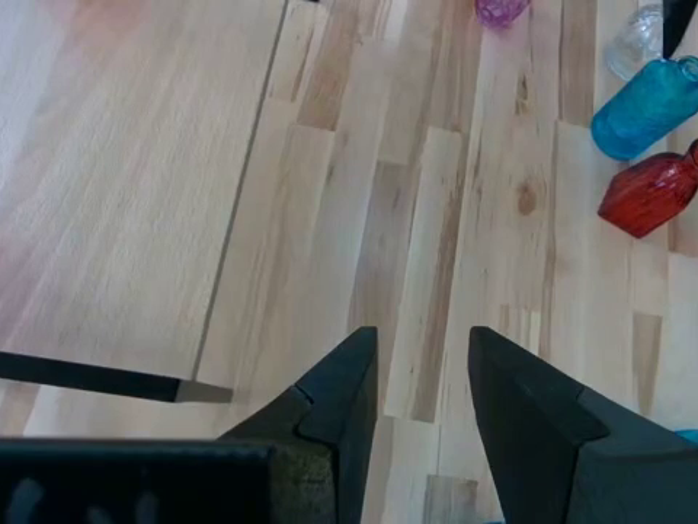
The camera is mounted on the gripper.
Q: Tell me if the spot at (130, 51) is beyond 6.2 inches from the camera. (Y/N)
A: Y
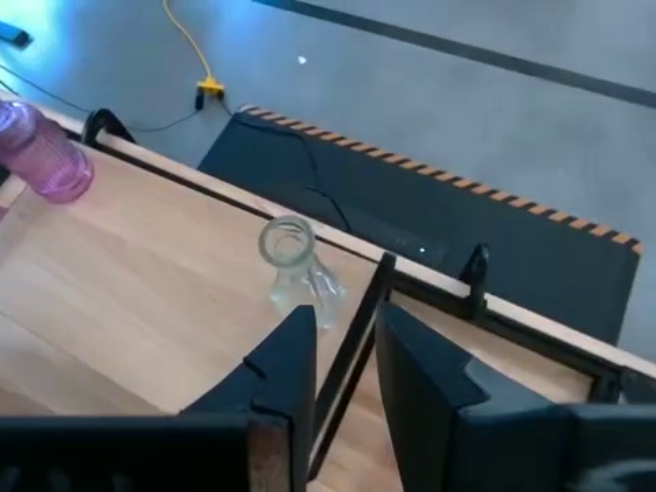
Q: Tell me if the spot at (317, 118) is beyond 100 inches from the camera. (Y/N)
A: N
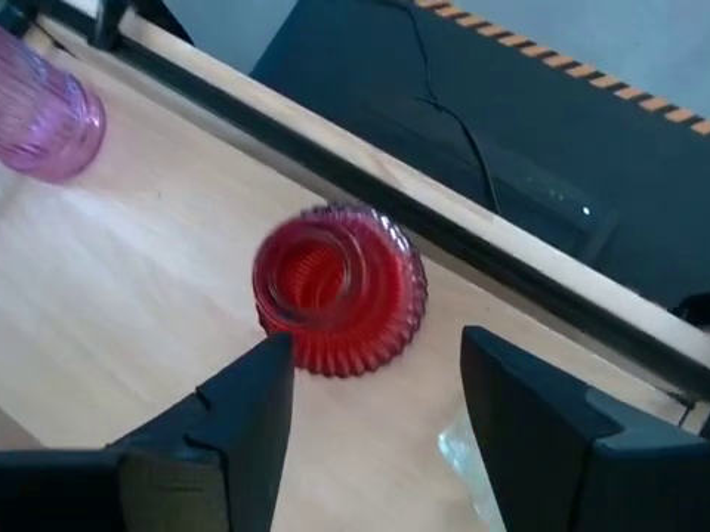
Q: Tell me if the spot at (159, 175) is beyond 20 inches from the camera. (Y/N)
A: N
